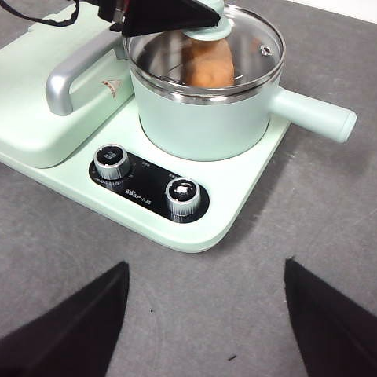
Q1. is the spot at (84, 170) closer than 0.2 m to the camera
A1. No

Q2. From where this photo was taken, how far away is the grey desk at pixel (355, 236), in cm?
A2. Approximately 38.2 cm.

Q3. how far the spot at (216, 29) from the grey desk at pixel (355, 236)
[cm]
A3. Roughly 26.1 cm.

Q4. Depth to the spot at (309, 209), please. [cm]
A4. I'd say 40.4 cm.

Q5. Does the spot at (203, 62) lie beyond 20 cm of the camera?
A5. Yes

